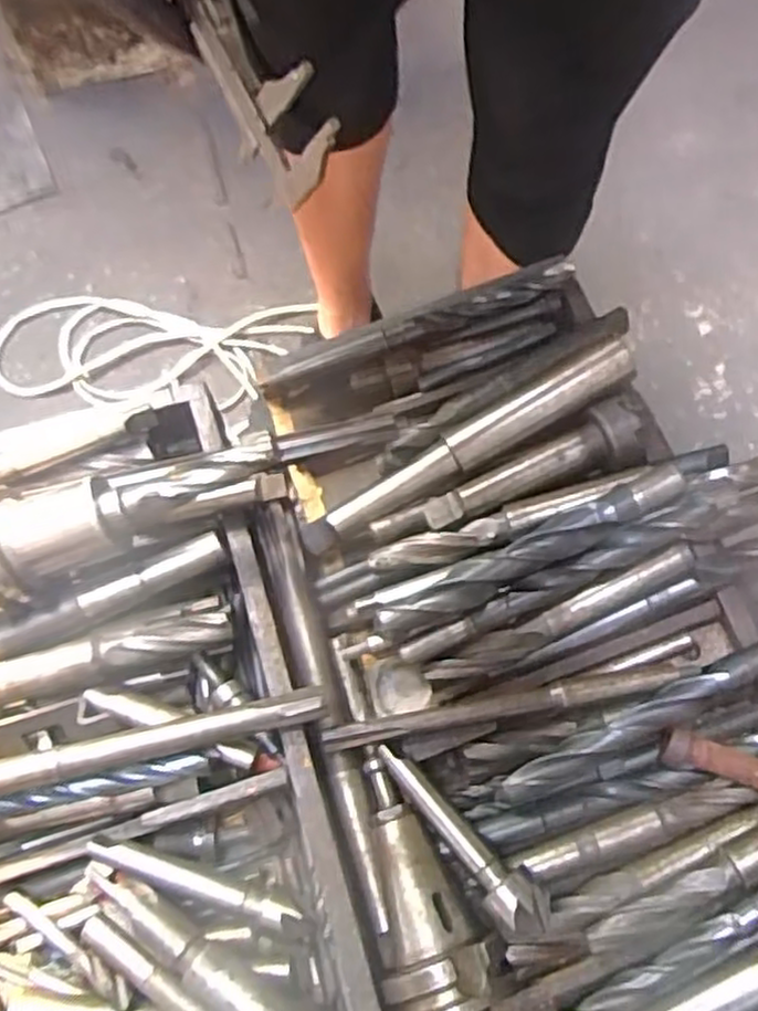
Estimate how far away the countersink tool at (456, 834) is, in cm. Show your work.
Opposite edges: (385, 744), (530, 942)
True size across the line of sight ≈ 12.4 cm
Size in the image = √((530 − 385)² + (942 − 744)²) = 245 px
Focal length ≈ 800 px
Depth = focal length × true size / size in the image = 800 × 12.4 / 245 = 40.5 cm
